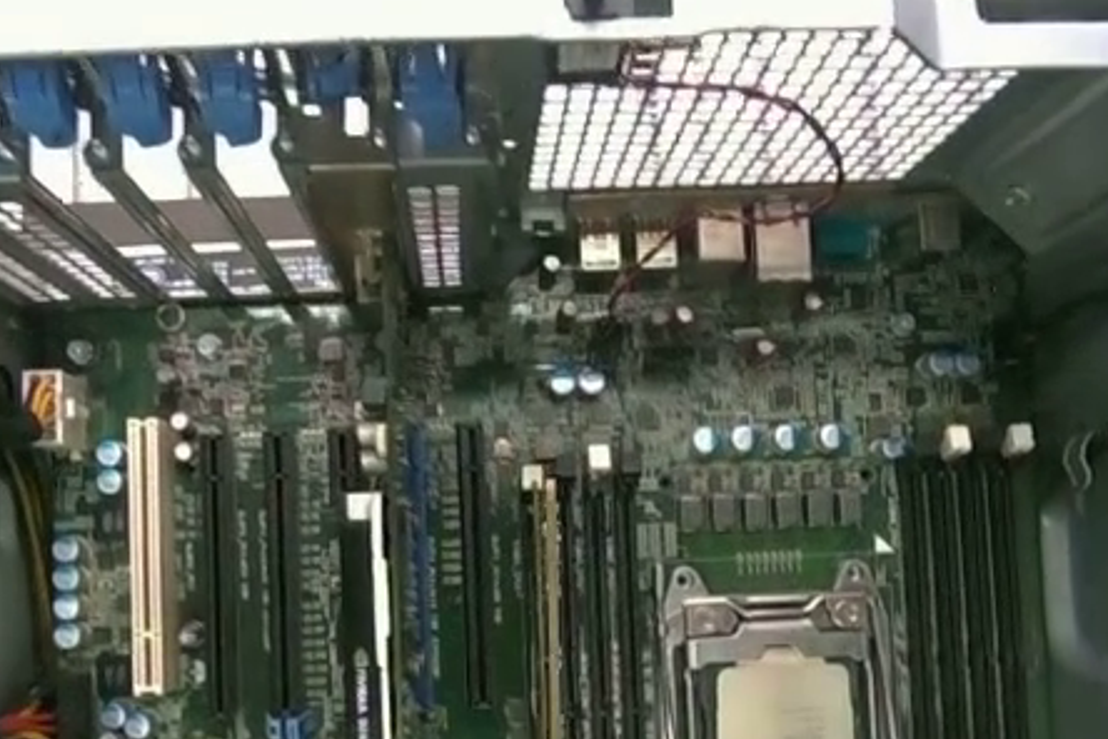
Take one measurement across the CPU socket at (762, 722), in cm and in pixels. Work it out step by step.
Physical size ≈ 7.7 cm
Opposite edges: (660, 729), (896, 715)
Size in the image = √((896 - 660)² + (729 - 715)²) = 236 px
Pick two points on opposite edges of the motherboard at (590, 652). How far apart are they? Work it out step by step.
Physical size ≈ 30.9 cm
Opposite edges: (86, 688), (1037, 621)
Size in the image = √((1037 - 86)² + (688 - 621)²) = 953 px
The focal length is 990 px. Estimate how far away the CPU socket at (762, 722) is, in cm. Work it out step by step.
Distance = focal length × physical size / size in the image = 990 × 7.7 / 236 = 32.3 cm
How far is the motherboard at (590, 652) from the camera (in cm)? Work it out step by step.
Distance = focal length × physical size / size in the image = 990 × 30.9 / 953 = 32.1 cm
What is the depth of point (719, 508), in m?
0.317
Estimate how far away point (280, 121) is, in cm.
21.3
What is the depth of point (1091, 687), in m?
0.305
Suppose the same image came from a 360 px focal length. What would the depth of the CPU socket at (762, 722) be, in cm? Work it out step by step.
Distance = focal length × physical size / size in the image = 360 × 7.7 / 236 = 11.7 cm
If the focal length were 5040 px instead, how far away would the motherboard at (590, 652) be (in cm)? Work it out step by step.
Distance = focal length × physical size / size in the image = 5040 × 30.9 / 953 = 163.4 cm
